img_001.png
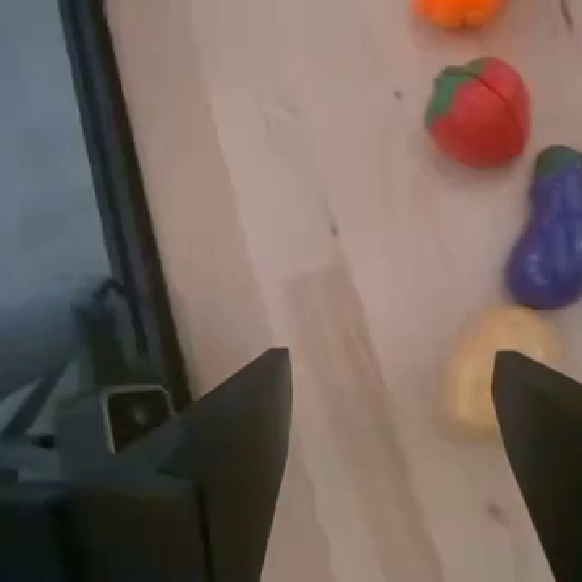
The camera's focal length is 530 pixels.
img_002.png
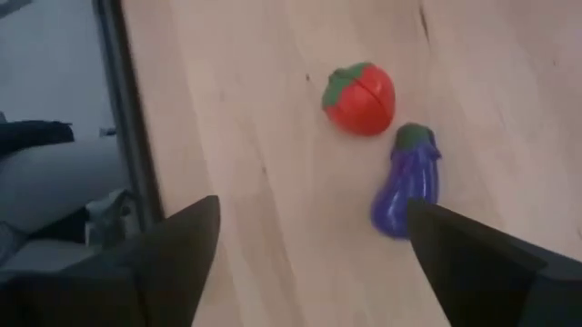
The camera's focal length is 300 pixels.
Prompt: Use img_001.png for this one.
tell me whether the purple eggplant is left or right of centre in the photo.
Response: Right.

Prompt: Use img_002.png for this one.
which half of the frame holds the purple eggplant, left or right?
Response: Right.

